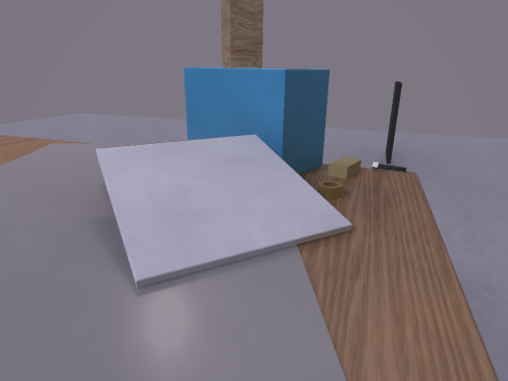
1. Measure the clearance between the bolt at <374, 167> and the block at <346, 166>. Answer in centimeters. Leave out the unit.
1.3
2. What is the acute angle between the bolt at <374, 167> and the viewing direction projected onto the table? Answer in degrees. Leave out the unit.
62
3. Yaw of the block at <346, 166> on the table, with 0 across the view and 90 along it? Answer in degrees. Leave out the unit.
53
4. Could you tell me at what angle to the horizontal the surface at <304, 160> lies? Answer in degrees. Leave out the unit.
90
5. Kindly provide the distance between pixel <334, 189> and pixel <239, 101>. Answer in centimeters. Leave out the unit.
13.8
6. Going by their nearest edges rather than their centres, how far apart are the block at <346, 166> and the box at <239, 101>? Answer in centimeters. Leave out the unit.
1.9
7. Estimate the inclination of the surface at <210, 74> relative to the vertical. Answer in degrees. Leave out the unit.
0
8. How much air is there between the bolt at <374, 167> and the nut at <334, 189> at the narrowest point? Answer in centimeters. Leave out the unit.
8.9
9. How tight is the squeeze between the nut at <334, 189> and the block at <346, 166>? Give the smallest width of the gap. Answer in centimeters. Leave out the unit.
4.4
